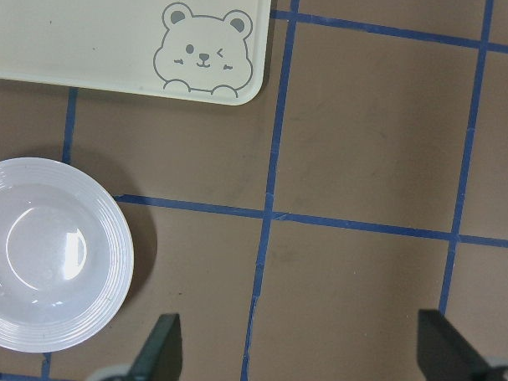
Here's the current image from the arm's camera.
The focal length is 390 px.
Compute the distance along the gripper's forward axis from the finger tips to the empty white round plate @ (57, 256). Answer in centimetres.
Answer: 30.2cm.
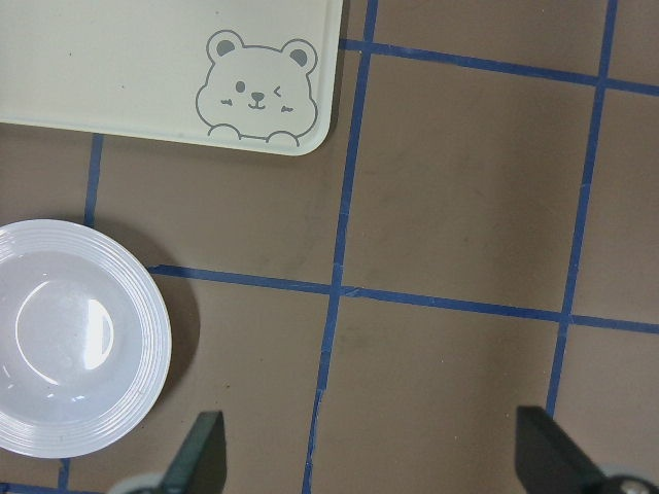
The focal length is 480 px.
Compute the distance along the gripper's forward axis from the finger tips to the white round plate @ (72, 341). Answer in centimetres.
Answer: 30.4cm.
